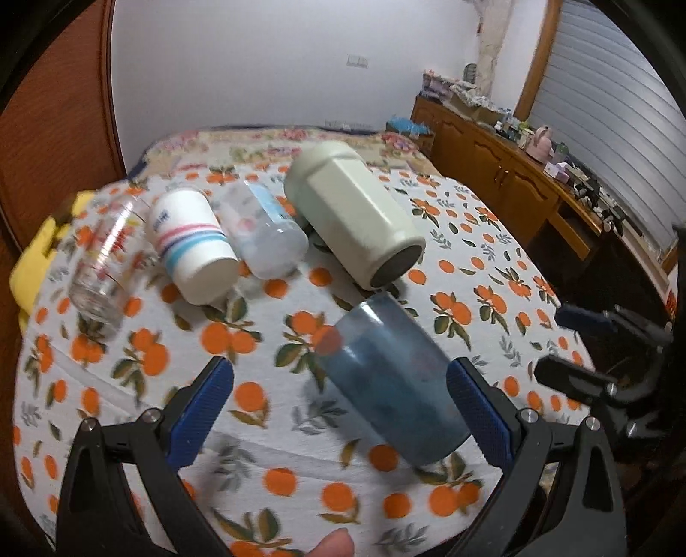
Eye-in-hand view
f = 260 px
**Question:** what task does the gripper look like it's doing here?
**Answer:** It looks like it's about to pick up the translucent blue cup.

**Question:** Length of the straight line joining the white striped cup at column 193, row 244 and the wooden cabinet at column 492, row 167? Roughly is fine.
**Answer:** 168 centimetres.

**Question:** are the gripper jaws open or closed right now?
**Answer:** The jaws are open.

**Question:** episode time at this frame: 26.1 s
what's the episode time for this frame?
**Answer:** The episode time is 26.1 s.

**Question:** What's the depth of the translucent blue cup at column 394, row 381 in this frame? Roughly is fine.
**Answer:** 13 centimetres.

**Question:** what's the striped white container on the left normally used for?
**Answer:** It looks like a cup, so it's normally used for holding drinks.

